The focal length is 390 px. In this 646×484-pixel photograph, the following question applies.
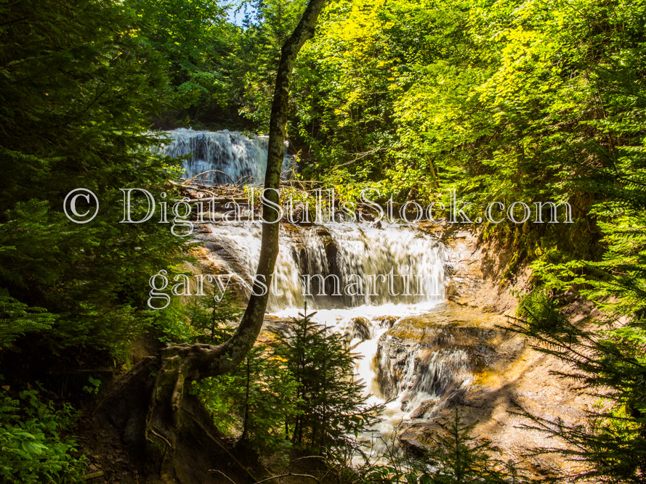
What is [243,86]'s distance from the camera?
75.5 ft

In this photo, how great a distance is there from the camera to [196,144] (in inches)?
661

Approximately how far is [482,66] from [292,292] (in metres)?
8.45

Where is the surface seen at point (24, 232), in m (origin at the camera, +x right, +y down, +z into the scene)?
(-1.69, -0.05, 2.22)

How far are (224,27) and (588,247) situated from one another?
2200 centimetres

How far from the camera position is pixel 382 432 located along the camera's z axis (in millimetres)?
6427

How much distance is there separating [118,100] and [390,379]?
22.0 ft

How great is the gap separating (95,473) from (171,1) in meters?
22.9

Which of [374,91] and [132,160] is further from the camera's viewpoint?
[374,91]

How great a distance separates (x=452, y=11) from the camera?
1374 centimetres

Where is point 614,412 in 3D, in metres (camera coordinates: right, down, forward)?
(3.58, 2.10, 4.74)

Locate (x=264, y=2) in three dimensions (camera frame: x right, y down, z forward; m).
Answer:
(-2.86, -11.82, 19.19)

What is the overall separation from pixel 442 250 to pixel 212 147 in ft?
35.4

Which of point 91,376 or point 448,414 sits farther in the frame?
point 448,414

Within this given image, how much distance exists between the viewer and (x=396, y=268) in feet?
40.5

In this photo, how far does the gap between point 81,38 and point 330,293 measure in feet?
31.0

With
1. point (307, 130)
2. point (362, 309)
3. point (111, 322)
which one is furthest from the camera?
point (307, 130)

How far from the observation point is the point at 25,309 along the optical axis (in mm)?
2853

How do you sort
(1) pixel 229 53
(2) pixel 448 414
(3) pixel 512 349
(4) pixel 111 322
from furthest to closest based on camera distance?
(1) pixel 229 53, (3) pixel 512 349, (2) pixel 448 414, (4) pixel 111 322

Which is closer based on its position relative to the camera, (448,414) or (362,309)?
(448,414)

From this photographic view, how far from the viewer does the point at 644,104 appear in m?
1.89

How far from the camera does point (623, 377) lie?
180 cm

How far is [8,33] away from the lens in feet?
10.4
